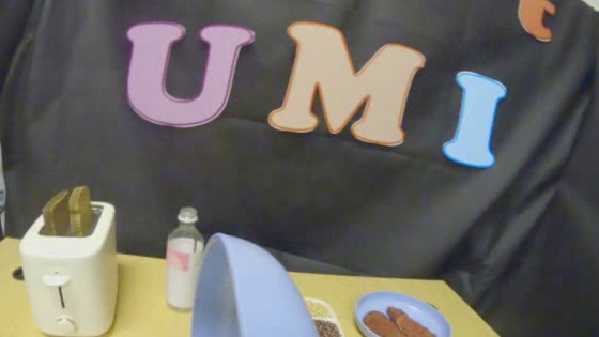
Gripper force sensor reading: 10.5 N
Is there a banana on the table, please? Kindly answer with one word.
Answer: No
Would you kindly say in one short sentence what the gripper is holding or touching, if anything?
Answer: It seems to be holding a tilted light blue bowl, though the gripper itself is out of view.
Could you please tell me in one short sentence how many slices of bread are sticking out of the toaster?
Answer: There are two slices of bread sticking out of the toaster.
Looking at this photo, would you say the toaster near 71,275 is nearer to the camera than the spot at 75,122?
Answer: Yes
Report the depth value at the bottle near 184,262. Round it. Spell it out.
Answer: Twenty-one inches
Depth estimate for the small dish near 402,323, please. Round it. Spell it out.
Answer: Twenty-four inches
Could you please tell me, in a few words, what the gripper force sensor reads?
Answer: It reads 10.5 N.
